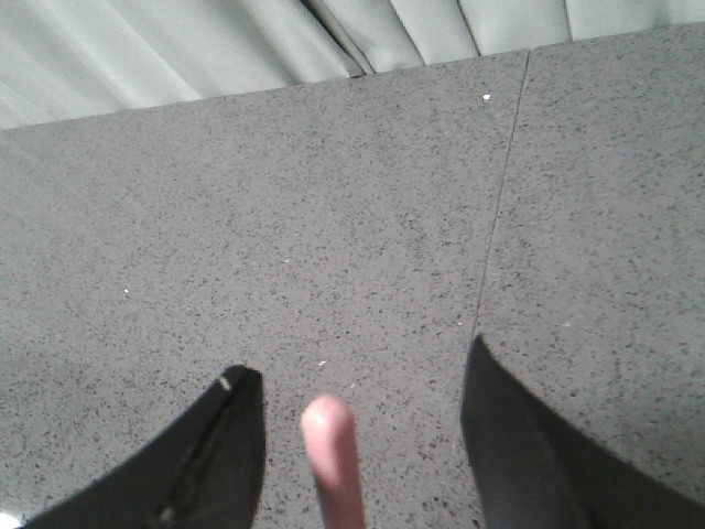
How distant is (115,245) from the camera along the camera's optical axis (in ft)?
1.72

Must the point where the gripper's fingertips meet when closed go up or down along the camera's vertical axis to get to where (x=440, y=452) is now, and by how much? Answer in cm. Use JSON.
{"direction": "down", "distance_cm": 7.5}

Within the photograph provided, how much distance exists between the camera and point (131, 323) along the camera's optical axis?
0.45m

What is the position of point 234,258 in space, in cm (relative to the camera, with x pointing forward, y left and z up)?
(44.4, 9.4, -0.5)

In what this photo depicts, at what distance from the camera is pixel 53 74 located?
639 mm

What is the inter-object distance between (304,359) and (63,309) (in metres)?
0.28

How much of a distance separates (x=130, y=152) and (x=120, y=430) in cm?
32.9

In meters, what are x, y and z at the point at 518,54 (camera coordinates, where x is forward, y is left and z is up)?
(0.431, -0.133, 0.155)

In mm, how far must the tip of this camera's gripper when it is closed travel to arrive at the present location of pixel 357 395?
221

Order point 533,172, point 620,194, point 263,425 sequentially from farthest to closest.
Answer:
point 533,172
point 620,194
point 263,425

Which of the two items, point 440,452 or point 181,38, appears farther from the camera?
point 181,38

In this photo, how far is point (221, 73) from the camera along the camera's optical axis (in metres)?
0.56

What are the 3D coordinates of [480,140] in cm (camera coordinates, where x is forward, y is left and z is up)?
(40.0, -9.7, 8.2)

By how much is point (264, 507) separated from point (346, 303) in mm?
134

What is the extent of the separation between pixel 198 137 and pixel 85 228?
150mm

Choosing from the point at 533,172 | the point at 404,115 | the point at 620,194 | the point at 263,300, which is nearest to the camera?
the point at 620,194

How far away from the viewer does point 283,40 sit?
49.9cm

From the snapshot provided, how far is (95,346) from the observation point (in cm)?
45.8

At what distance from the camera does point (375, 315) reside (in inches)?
14.03

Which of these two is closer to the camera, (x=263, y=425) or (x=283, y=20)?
(x=263, y=425)

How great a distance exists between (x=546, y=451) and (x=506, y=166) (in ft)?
1.06

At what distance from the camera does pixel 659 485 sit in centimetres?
6.8

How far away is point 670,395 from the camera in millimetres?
261

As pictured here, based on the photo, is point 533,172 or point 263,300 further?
point 263,300

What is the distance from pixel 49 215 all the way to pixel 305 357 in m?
0.41

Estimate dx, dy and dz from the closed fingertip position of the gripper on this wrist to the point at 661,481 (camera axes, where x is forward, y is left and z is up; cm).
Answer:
(12.8, -13.7, -7.1)

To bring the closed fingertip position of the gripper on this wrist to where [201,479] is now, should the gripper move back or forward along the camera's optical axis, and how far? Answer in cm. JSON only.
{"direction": "back", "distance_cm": 3.9}
